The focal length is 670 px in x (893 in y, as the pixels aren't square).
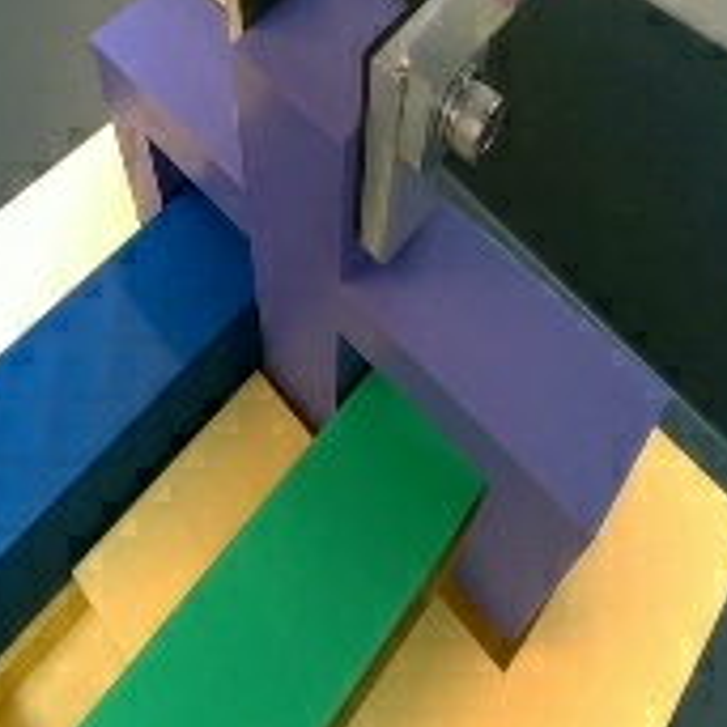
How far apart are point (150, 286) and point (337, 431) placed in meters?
0.06

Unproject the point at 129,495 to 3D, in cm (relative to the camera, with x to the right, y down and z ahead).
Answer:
(-6.7, 2.8, 18.7)

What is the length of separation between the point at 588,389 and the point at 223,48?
0.366 ft

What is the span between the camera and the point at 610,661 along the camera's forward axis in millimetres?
188

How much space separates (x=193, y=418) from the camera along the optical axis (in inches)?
7.59

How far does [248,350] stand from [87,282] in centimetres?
4.9

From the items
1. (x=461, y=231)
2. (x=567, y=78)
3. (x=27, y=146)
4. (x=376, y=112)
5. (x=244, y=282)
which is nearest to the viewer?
(x=376, y=112)

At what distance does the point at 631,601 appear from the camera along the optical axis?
19.6 cm

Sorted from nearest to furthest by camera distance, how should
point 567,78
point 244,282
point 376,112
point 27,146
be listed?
point 376,112 < point 244,282 < point 567,78 < point 27,146

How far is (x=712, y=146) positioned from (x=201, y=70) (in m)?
0.18

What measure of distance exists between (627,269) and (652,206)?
2.4cm

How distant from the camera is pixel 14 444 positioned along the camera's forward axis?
0.523 ft

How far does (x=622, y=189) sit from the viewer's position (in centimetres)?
27.2

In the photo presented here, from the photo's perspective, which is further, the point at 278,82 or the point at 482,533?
the point at 482,533

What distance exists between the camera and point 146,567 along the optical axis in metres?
0.18

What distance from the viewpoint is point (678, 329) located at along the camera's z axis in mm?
279

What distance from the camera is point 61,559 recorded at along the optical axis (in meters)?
0.17

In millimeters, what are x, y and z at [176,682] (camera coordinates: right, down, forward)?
(-41, 52, 145)

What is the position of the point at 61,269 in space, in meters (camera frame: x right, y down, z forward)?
(-0.101, -0.023, 0.212)

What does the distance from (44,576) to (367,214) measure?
113mm

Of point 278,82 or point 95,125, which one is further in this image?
point 95,125

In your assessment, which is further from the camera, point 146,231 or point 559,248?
point 559,248

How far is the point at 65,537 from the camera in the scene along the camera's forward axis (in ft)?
0.56
